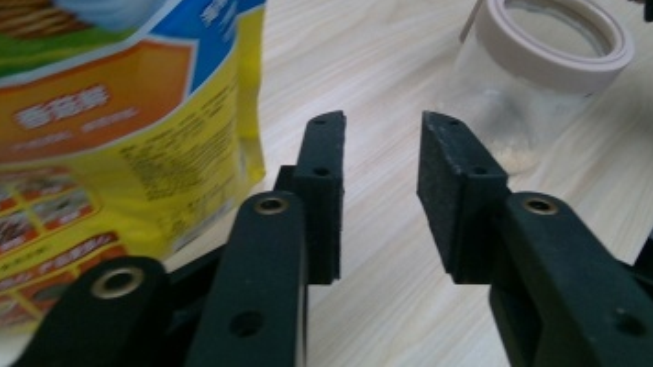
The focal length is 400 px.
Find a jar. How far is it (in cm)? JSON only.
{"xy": [545, 52], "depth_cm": 18.5}
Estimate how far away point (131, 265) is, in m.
0.06
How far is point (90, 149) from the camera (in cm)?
10.8
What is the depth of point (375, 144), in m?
0.25
